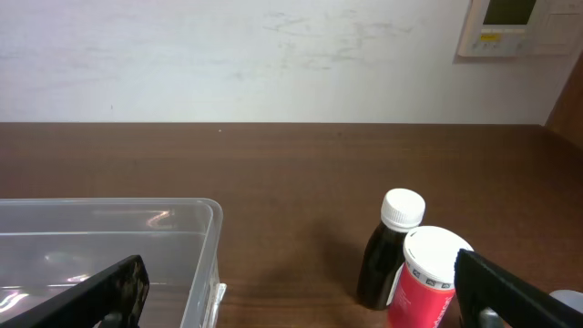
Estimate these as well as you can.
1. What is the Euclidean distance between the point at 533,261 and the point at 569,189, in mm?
201 mm.
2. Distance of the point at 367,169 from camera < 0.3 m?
No.
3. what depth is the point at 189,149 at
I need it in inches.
20.4 in.
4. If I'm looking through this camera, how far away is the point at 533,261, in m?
0.312 m.
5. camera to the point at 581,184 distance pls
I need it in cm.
43.7 cm.
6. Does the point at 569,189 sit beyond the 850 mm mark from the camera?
No.
